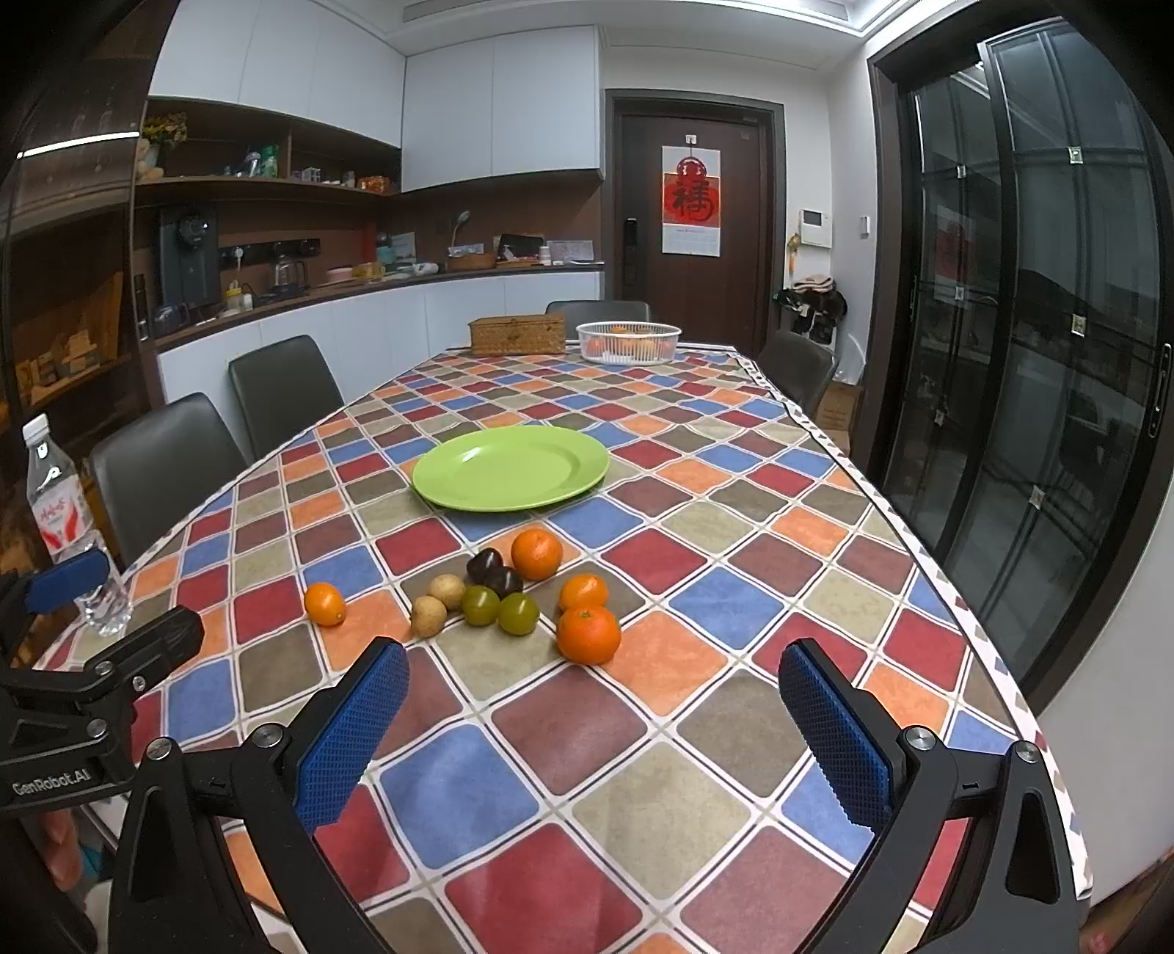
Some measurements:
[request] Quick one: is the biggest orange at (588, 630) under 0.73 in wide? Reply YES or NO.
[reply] NO
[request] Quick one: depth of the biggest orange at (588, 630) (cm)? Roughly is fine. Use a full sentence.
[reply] The estimated depth of the biggest orange at (588, 630) from the camera is 26 cm.
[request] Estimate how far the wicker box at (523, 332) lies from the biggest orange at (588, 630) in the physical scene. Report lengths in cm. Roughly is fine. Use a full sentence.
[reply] Measured point to point, the biggest orange at (588, 630) and the wicker box at (523, 332) are 103 cm apart.
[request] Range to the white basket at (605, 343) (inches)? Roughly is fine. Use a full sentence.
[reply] Relative to the camera, the white basket at (605, 343) sits at a depth of 39 in.
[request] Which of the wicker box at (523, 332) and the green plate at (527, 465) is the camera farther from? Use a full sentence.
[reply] Comparing how far the wicker box at (523, 332) and the green plate at (527, 465) are from the camera, the farther is the wicker box.
